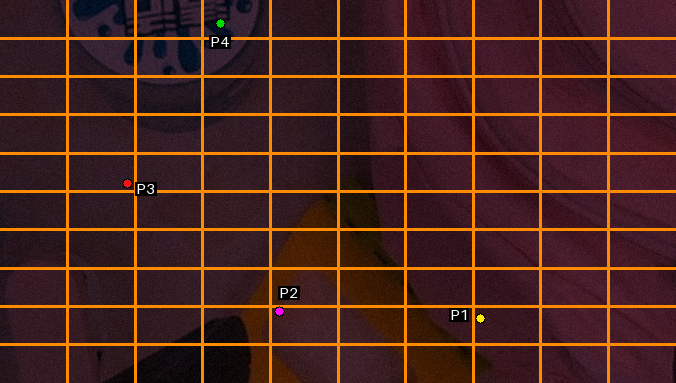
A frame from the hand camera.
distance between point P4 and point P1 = 4.9 in
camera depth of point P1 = 10.4 in
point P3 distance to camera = 12.5 in
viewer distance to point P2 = 12.6 in
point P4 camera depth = 10.2 in
